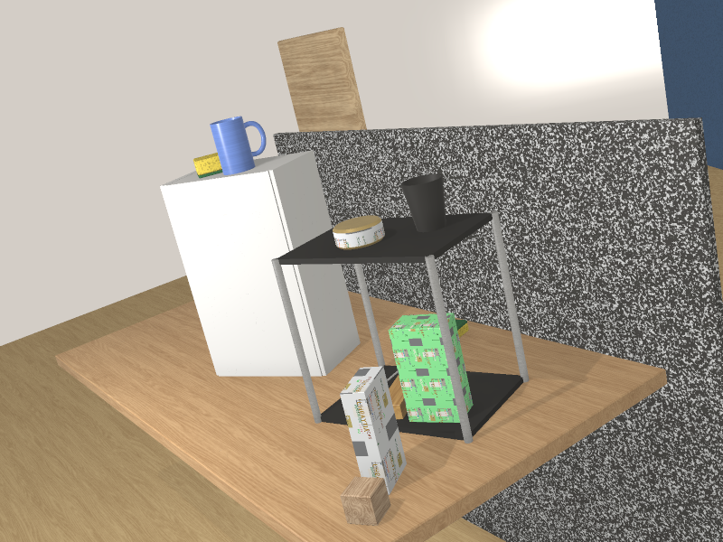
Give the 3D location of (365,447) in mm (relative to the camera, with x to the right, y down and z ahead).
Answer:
(6, 260, 1264)

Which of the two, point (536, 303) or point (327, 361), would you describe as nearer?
point (327, 361)

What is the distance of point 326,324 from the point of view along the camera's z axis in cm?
177.7

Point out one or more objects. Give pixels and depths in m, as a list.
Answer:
- mug (235, 144): 1.691 m
- box (427, 368): 1.409 m
- cube (365, 500): 1.201 m
- cup (426, 201): 1.400 m

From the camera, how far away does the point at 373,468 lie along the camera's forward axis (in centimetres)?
127.2

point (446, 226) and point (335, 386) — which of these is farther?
point (335, 386)

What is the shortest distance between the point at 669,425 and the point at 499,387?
42.1 centimetres

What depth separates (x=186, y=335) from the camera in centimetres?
222.3

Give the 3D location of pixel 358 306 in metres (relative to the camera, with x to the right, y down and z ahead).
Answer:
(-0.008, 0.089, 2.132)

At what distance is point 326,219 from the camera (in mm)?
1801

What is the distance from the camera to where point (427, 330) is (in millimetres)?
1383

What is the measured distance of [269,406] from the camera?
5.510 ft

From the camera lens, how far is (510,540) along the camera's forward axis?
231.8cm

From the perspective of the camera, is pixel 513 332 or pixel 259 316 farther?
pixel 259 316

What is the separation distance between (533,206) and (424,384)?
55.3 centimetres

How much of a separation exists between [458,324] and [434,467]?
1.700ft

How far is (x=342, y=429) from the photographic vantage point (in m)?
1.518

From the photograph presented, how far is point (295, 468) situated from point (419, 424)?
8.64 inches
